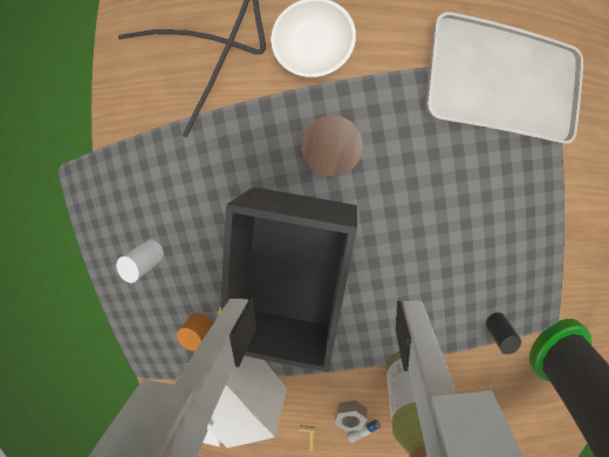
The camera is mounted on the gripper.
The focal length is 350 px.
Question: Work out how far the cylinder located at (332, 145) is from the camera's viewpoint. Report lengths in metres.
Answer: 0.299m

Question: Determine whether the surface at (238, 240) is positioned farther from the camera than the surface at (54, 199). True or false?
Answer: false

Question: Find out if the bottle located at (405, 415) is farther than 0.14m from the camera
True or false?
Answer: true

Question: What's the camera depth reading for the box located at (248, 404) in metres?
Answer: 0.335m

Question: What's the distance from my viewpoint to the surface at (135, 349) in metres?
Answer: 0.442m

